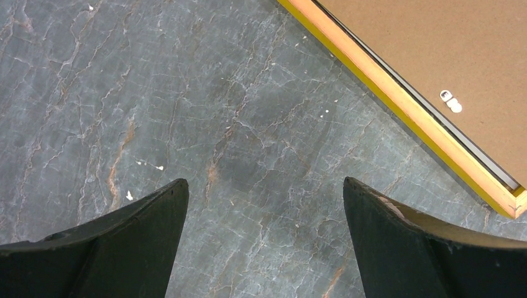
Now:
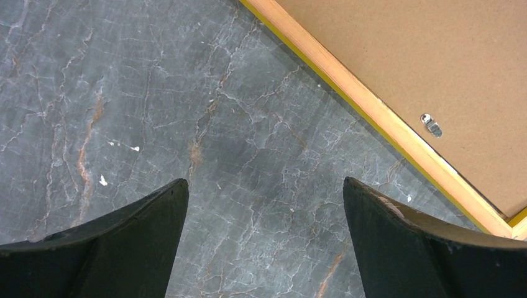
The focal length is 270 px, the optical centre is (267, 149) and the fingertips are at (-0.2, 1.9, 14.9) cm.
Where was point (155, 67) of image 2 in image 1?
[180, 98]
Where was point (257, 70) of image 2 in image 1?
[268, 102]
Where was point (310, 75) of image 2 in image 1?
[313, 107]
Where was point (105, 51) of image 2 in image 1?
[139, 84]
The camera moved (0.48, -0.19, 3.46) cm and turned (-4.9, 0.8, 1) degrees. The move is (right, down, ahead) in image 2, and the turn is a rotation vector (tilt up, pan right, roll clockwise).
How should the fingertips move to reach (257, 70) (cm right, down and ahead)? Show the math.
Same point in image 1: (268, 102)
Lens distortion: small
Corrected for the turn = (268, 102) rotated by (4.9, -0.8, -1) degrees = (263, 78)
Shift in y = 78 - 70 = 8 px, too small to triangulate
Depth by eye ≈ 23.5 cm
Right of the camera = (x - centre x) * depth / focal length = (257 - 267) * 23.5 / 270 = -0.9 cm
Down from the camera = (y - centre y) * depth / focal length = (70 - 149) * 23.5 / 270 = -6.9 cm
Offset = (right, down, depth) - fingertips = (-0.9, -6.9, 23.5) - (-0.2, 1.9, 14.9) = (-0.7, -8.8, 8.6) cm
Between the fingers? no
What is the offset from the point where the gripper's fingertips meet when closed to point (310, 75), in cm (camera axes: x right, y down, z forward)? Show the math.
Same point in image 1: (313, 107)
Lens distortion: small
Corrected for the turn = (313, 107) rotated by (4.9, -0.8, -1) degrees = (309, 82)
Shift in y = 82 - 75 = 7 px, too small to triangulate
Depth by eye ≈ 23.3 cm
Right of the camera = (x - centre x) * depth / focal length = (310 - 267) * 23.3 / 270 = 3.7 cm
Down from the camera = (y - centre y) * depth / focal length = (75 - 149) * 23.3 / 270 = -6.4 cm
Offset = (right, down, depth) - fingertips = (3.7, -6.4, 23.3) - (-0.2, 1.9, 14.9) = (3.9, -8.3, 8.4) cm
Between the fingers? no
